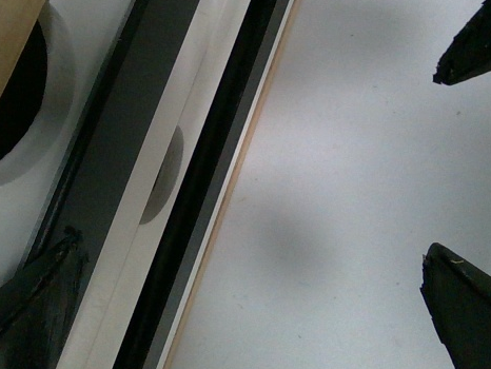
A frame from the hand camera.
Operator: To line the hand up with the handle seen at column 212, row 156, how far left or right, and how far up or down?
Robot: 0.008 m to the left, 0.006 m up
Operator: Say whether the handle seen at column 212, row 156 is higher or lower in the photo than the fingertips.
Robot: higher
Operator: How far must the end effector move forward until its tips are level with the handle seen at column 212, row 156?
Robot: 0.029 m
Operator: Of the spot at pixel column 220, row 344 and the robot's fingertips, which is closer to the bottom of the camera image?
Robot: the spot at pixel column 220, row 344
